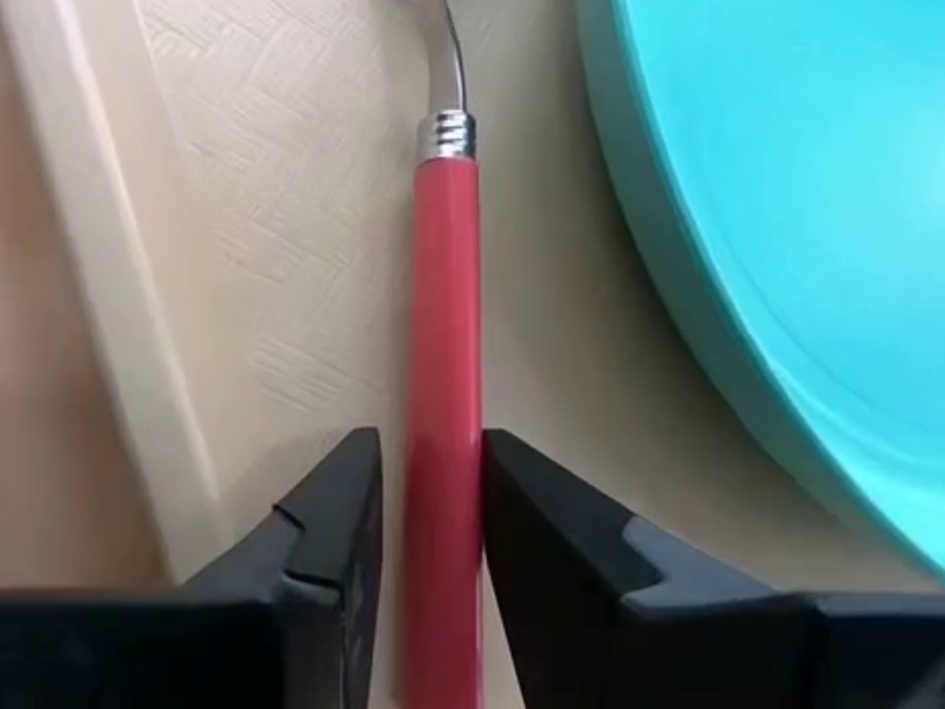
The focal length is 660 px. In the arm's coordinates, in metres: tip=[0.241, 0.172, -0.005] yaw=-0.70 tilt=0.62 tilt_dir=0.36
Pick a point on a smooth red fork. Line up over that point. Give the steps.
Smooth red fork: pixel (442, 343)
Where the gripper would land: (446, 463)
Gap right in the picture: about -0.004 m
Gap up in the picture: about 0.019 m
Picture right, in the arm's axes = (cos(yaw), sin(yaw)) = (cos(-0.70), sin(-0.70)) = (0.765, -0.644)
Picture up, in the arm's axes = (-sin(yaw), cos(yaw)) = (0.644, 0.765)
Move = gap right * picture right + gap up * picture up = -0.004 * (0.765, -0.644) + 0.019 * (0.644, 0.765) = (0.009, 0.017) m
New position = tip + move = (0.241, 0.172) + (0.009, 0.017) = (0.250, 0.189) m
Distance to move = sqrt(0.009^2 + 0.017^2) = 0.019 m
Lined up before moving (within 0.02 m)? 0.019 < 0.02, so yes
